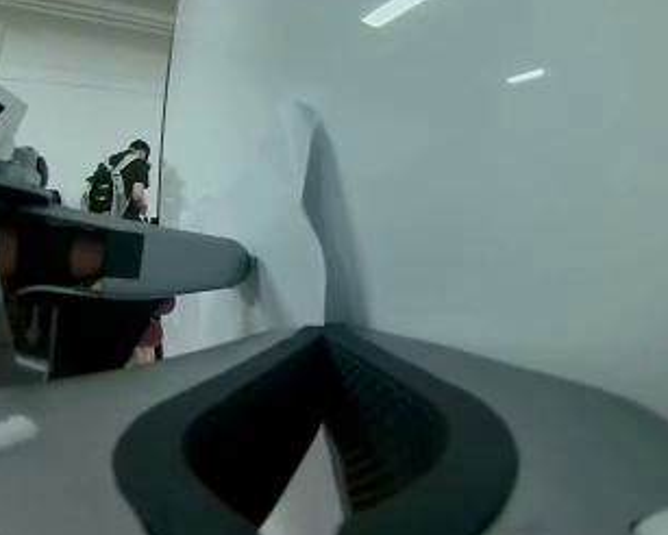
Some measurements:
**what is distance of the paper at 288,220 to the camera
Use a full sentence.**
The paper at 288,220 appears at a camera distance of 14.5 cm.

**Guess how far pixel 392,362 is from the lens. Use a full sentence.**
In camera coordinates, pixel 392,362 has a depth of 9.3 cm.

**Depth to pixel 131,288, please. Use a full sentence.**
Pixel 131,288 appears at a camera distance of 13.5 cm.

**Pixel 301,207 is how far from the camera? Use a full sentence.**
The depth of pixel 301,207 is 13.8 cm.

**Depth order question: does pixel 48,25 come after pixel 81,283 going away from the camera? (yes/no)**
Yes.

